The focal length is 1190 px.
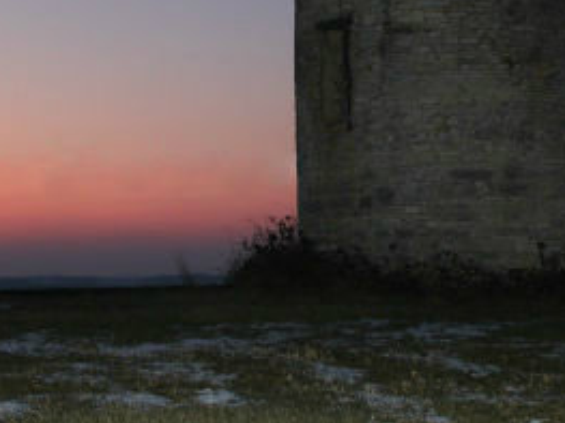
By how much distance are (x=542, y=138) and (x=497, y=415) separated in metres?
13.7

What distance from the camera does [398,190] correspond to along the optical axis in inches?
858

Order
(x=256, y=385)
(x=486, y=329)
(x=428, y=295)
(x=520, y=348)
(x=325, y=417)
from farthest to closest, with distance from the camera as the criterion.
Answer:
(x=428, y=295) > (x=486, y=329) > (x=520, y=348) > (x=256, y=385) > (x=325, y=417)

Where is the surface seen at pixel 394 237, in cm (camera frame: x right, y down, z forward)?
(203, 47, 2175)

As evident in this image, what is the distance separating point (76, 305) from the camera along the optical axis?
67.4 ft

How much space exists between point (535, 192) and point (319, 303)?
15.6 feet

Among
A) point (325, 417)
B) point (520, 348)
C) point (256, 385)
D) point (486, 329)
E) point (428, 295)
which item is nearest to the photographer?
point (325, 417)

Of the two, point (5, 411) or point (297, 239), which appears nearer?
point (5, 411)

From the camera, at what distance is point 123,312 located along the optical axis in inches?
743

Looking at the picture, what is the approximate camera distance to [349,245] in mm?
22348

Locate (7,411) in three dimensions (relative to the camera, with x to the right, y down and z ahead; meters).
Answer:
(-2.06, 1.49, 9.05)

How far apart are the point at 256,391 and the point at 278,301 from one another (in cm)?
1041

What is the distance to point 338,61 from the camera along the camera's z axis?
894 inches

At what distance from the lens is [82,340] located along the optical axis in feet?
47.8

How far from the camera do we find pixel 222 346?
45.2 feet

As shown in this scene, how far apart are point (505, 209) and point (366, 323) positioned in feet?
19.0

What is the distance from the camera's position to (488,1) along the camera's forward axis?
21.8 meters

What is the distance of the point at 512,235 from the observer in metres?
21.6

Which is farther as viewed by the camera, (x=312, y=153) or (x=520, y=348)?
(x=312, y=153)

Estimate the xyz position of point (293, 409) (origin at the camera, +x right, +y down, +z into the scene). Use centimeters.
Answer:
(8, 148, 905)

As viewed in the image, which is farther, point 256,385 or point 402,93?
point 402,93

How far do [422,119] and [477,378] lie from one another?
36.8 feet

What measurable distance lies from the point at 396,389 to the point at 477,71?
12413 mm
